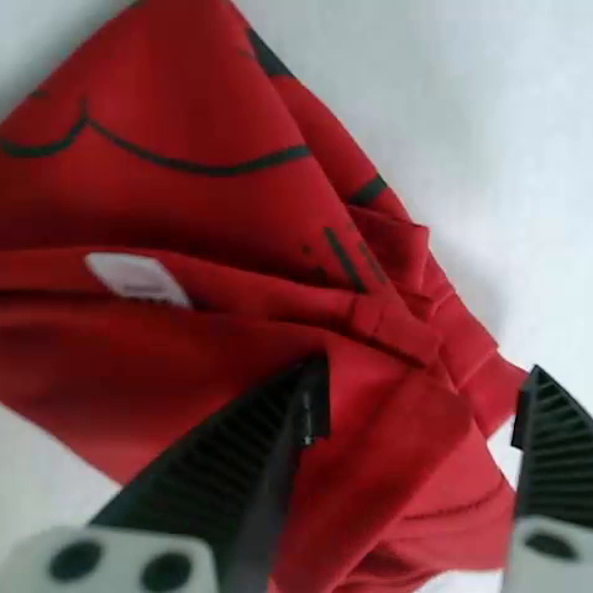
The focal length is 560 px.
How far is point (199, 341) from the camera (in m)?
0.134
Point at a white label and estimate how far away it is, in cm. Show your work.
Position in the image: (137, 279)
Endpoints: (90, 269), (180, 285)
Apparent span = sqrt((180 - 90)^2 + (285 - 269)^2) = 91 px
Physical span: about 2.1 cm
Distance from the camera = focal length * physical span / apparent span = 560 * 2.1 / 91 = 12.9 cm
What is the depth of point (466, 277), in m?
0.166
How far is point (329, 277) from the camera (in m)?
0.135
